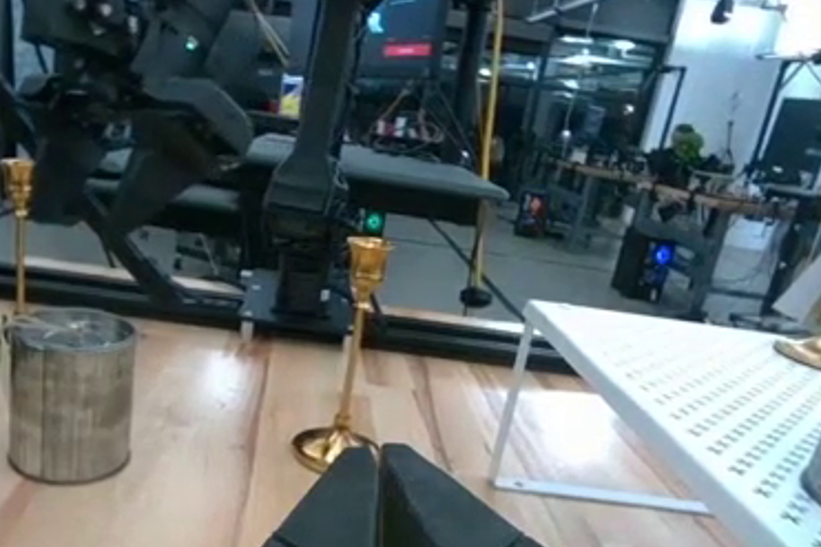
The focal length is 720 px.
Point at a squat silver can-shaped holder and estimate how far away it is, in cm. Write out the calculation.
Pixel: (74, 344)
Edges: (71, 311), (71, 481)
Size in the image = 481 - 311 = 170 px
Physical size ~ 10.6 cm
Depth = focal length * physical size / size in the image = 720 * 10.6 / 170 = 44.9 cm
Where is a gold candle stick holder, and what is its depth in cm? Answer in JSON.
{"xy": [319, 444], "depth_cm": 53.2}
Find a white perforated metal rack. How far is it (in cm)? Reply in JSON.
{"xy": [722, 404], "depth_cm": 34.0}
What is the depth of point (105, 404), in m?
0.44
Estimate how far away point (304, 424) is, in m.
0.57
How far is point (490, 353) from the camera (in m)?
0.78
